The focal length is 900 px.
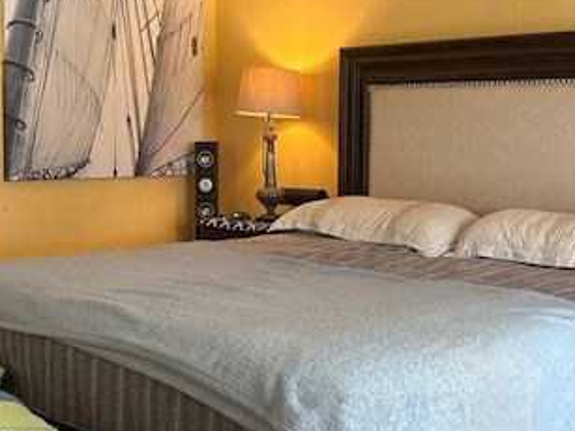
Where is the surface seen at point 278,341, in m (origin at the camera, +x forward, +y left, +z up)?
(2.10, 0.02, -0.29)

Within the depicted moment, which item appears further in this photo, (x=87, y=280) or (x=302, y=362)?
(x=87, y=280)

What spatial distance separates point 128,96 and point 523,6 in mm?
2257

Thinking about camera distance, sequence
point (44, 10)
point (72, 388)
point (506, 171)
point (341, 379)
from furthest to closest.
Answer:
1. point (44, 10)
2. point (506, 171)
3. point (72, 388)
4. point (341, 379)

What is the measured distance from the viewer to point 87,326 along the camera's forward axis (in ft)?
8.10

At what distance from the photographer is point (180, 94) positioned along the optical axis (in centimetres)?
530

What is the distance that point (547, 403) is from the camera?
87.4 inches

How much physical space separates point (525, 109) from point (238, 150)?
2.05m

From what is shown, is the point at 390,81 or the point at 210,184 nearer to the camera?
the point at 390,81

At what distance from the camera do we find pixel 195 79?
5373 millimetres

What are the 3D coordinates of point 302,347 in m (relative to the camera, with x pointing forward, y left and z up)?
(2.06, -0.03, -0.30)

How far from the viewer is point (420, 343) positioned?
2105 millimetres

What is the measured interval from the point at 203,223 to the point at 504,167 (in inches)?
69.5

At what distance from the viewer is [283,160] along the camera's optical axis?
5.15 m

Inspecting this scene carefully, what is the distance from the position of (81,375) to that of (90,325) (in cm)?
14

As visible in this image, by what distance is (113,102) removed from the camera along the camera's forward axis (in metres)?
4.99

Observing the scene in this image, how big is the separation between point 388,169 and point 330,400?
2.67 m

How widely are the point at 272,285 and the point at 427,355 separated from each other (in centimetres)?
86

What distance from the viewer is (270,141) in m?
4.90

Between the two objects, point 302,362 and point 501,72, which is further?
point 501,72

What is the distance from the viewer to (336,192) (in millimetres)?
4819

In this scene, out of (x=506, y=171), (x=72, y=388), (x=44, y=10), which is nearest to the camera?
(x=72, y=388)

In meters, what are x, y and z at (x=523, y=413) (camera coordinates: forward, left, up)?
(2.15, -0.56, -0.47)
